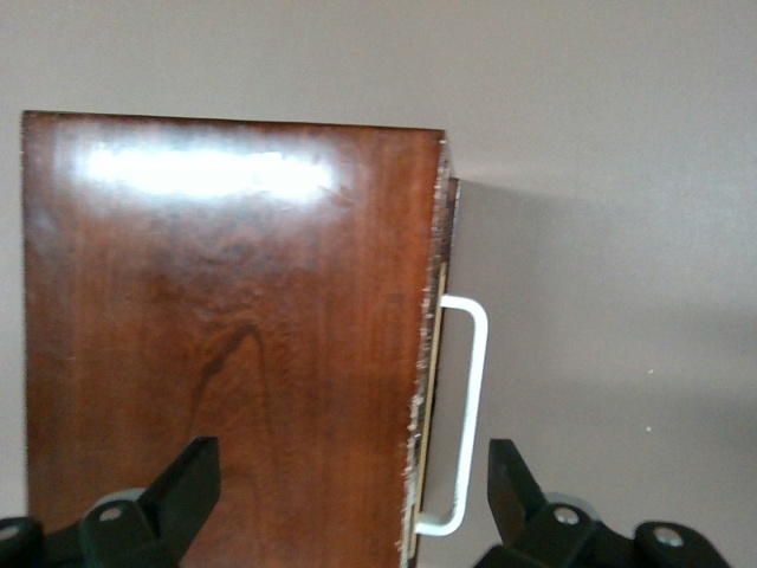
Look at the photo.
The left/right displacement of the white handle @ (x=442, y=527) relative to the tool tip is 2.0 in to the right.
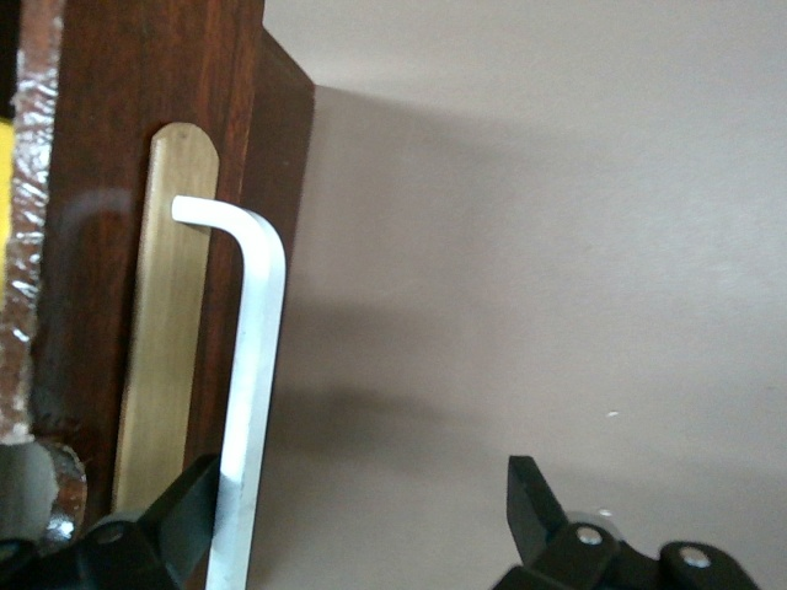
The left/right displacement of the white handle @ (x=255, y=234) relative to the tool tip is 1.2 in to the left.
